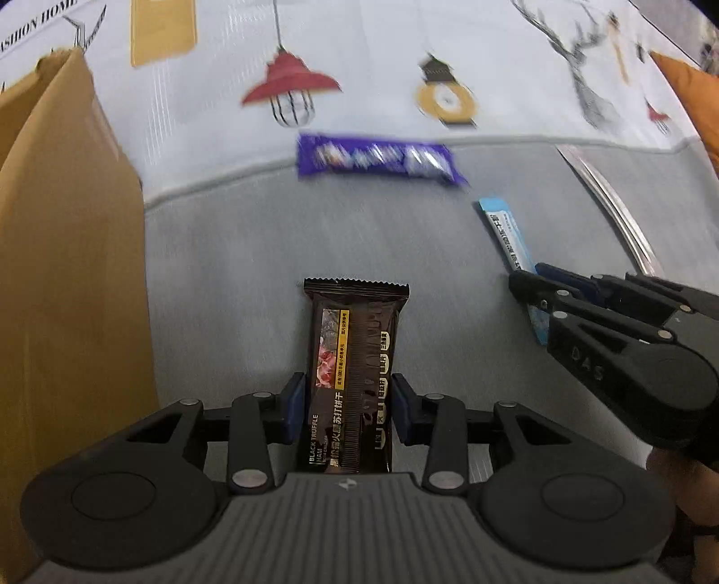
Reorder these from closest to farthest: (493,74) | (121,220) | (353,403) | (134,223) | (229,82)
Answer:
(353,403)
(121,220)
(134,223)
(229,82)
(493,74)

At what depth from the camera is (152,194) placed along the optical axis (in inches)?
7.95

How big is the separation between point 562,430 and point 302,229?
172 millimetres

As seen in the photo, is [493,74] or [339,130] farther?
[493,74]

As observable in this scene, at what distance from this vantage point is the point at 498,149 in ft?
0.797

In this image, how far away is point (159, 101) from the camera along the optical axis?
7.56 inches

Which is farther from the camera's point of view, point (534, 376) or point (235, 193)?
point (235, 193)

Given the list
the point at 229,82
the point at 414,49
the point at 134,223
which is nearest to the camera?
the point at 134,223

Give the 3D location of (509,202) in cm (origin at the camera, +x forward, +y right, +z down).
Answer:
(22.2, 11.7, -7.3)

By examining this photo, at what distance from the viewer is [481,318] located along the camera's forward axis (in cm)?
18.4

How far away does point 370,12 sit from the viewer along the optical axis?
209mm

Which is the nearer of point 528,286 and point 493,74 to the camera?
point 528,286

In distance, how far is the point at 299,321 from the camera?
17.6 cm

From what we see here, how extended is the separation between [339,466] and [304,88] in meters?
0.251

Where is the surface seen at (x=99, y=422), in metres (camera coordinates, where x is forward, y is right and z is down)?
(0.095, -0.097, 0.047)

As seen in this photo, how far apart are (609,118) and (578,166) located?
0.173 m

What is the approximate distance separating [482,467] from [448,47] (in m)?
0.332

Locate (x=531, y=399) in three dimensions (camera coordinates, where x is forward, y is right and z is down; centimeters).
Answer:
(16.5, 10.2, 5.7)

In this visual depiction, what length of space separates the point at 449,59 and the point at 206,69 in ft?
0.689

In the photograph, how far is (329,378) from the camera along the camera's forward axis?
0.139 meters

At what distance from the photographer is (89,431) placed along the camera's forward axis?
86 millimetres

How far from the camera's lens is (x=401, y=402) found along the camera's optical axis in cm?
11.3

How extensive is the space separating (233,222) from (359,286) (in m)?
0.097
